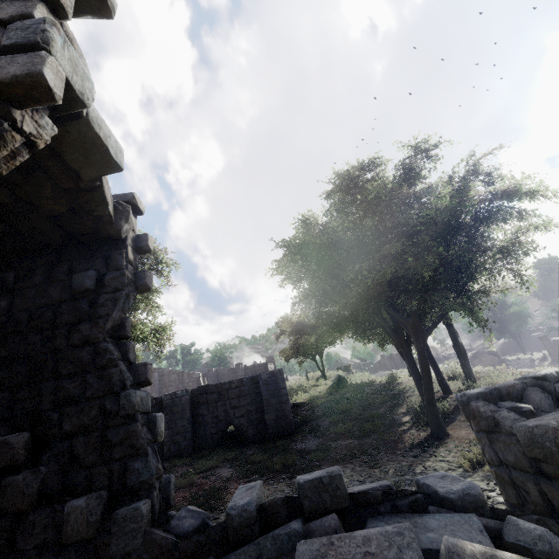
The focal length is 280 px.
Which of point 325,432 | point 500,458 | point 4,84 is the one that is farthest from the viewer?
point 325,432

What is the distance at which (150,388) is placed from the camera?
33.2 m

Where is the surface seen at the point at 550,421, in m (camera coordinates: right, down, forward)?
(3.05, 1.60, 3.14)

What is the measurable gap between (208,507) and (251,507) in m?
4.90

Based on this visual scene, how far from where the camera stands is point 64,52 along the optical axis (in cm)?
211

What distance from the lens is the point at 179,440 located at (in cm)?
1347

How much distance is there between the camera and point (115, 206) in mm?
4836

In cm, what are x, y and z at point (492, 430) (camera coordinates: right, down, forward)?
(293, 208, 385)

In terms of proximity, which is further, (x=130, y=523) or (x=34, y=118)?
(x=130, y=523)

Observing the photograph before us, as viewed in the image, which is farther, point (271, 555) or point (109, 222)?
point (109, 222)

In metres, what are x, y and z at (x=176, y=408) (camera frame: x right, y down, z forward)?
(-5.17, 6.49, 14.07)

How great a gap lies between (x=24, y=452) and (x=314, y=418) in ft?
44.9

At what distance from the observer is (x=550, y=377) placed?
4129 mm

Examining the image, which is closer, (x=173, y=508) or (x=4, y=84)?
(x=4, y=84)

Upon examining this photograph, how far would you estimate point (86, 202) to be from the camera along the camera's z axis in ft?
14.1

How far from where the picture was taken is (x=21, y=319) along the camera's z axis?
459 centimetres

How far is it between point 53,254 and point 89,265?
2.55 feet

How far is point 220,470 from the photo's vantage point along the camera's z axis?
10.1m

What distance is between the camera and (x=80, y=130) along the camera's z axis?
129 inches

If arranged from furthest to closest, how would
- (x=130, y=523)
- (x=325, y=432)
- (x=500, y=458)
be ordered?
(x=325, y=432) > (x=500, y=458) > (x=130, y=523)

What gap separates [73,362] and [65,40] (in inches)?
159

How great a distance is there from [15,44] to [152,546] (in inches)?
188

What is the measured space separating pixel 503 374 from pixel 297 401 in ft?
41.8
